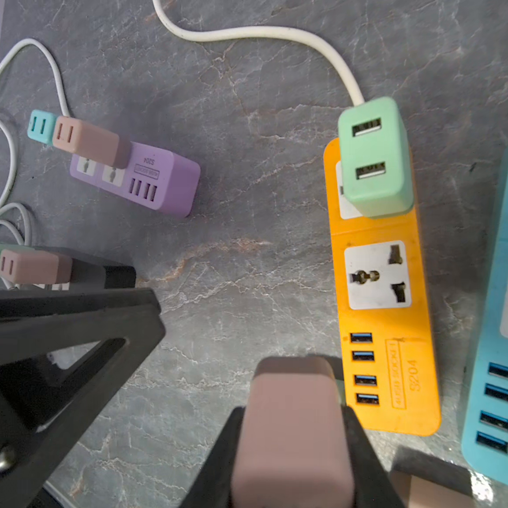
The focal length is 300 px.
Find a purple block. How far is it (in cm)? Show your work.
Pixel: (157, 181)
Edges: (126, 198), (143, 144)
Size in pixels = √((143 - 126)² + (198 - 144)²) = 57 px
True size ≈ 4.8 cm
Depth = focal length · true size / size in pixels = 300 · 4.8 / 57 = 25.3 cm
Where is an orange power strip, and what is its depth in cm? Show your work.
Pixel: (383, 305)
Edges: (336, 291), (425, 282)
Size in pixels = √((425 - 336)² + (291 - 282)²) = 89 px
True size ≈ 4.8 cm
Depth = focal length · true size / size in pixels = 300 · 4.8 / 89 = 16.2 cm
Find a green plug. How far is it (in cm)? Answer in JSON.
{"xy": [371, 131], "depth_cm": 12.8}
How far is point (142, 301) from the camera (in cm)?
16.3
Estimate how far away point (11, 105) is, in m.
0.48
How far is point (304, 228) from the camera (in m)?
0.22
